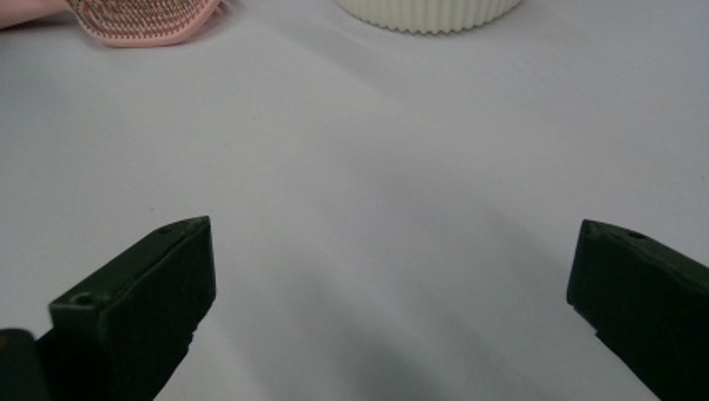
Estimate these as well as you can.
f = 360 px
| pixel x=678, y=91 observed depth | 17.8 cm |
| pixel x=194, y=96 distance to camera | 23.1 cm |
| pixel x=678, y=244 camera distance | 13.6 cm |
